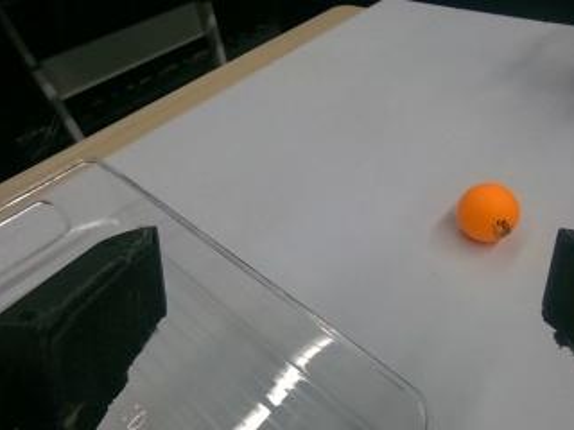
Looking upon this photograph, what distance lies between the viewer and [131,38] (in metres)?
1.697

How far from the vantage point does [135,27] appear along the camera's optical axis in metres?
1.692

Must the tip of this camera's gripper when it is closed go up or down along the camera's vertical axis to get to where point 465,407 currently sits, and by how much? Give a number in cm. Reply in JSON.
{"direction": "down", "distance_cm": 9.5}

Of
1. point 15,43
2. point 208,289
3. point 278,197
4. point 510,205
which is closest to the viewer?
point 510,205

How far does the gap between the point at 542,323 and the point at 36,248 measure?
37.9 centimetres

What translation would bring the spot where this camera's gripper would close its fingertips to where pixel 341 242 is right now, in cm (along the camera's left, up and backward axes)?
(-2.2, -1.3, -17.9)

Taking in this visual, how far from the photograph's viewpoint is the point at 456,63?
0.463 m

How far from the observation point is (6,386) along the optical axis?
0.056m

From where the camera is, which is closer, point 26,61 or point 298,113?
point 298,113

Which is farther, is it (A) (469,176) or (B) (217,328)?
(A) (469,176)

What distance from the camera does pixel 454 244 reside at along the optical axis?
27.2 centimetres

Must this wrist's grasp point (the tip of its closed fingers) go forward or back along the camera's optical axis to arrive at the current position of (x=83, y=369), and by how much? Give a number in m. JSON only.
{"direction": "back", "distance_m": 0.050}

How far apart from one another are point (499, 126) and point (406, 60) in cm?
17.7

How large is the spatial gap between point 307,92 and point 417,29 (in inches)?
8.66

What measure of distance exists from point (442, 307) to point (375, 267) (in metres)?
0.052

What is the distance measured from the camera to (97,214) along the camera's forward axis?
351 millimetres

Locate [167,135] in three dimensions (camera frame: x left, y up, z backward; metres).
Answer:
(0.130, 0.088, -0.439)

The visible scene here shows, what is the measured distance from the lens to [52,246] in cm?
33.8

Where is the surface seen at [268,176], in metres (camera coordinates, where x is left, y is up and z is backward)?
(0.017, 0.036, -0.363)

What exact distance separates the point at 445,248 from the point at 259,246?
139 mm

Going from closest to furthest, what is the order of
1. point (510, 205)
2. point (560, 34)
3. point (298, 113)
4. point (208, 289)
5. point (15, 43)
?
point (510, 205) < point (208, 289) < point (298, 113) < point (560, 34) < point (15, 43)

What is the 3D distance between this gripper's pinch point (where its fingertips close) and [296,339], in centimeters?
14.7

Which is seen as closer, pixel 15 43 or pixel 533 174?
pixel 533 174

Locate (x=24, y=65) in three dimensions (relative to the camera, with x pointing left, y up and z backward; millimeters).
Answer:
(904, 518, -1418)

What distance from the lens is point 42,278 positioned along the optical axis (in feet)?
1.022

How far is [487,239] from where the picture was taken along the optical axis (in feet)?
0.817

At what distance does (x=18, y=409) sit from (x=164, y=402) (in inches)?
7.51
